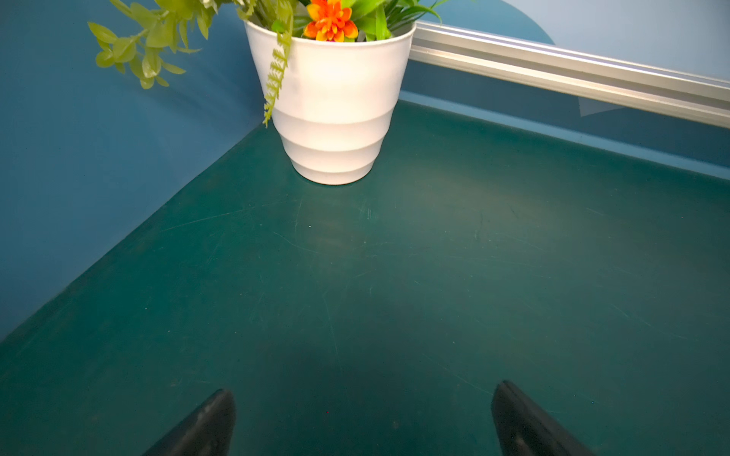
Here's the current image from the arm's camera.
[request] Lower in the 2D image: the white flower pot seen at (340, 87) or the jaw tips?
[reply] The jaw tips.
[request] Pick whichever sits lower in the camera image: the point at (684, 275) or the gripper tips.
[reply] The gripper tips.
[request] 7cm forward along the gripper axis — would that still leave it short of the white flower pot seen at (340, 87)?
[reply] Yes.
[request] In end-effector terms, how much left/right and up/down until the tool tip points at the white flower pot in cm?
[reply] Left by 1.3cm / up by 9.7cm.
